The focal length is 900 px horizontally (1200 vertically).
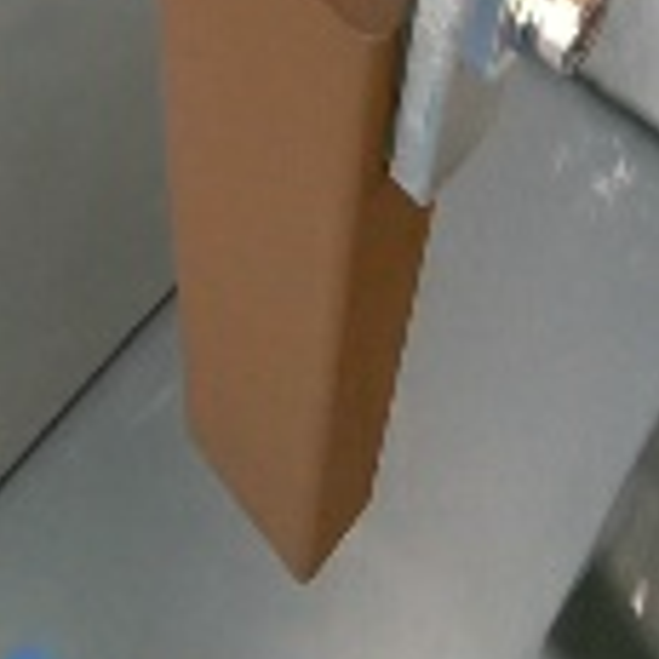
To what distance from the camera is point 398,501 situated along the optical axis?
0.42 metres

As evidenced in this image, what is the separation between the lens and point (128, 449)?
1.372 feet

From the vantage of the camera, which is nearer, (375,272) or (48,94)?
(375,272)

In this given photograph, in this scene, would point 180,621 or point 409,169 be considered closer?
point 409,169

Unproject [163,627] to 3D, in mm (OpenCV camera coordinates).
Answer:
(-71, 94, 388)

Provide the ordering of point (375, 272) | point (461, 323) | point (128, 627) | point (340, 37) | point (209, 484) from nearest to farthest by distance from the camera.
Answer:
1. point (340, 37)
2. point (375, 272)
3. point (128, 627)
4. point (209, 484)
5. point (461, 323)

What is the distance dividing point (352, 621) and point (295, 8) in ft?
0.98

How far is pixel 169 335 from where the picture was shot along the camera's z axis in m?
0.44

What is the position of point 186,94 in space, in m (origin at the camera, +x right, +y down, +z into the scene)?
(-0.026, -0.032, 0.161)

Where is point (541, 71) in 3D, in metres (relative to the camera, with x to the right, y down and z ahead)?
(0.125, -0.115, 0.533)

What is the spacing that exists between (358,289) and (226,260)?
3.3 centimetres

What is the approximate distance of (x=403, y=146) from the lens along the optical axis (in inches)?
5.05

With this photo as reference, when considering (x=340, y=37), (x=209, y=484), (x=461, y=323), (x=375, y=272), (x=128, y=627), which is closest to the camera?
(x=340, y=37)

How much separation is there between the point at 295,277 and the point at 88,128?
275mm

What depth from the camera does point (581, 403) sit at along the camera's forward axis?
1.466 feet

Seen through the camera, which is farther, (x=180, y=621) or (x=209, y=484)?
(x=209, y=484)

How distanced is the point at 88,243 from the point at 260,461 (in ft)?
0.73

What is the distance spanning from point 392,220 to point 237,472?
0.334 ft

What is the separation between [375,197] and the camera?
5.66 inches

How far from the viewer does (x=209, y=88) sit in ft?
0.50

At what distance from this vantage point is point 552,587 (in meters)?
0.41

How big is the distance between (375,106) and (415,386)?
1.056 ft

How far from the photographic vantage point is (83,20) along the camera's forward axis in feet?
1.32
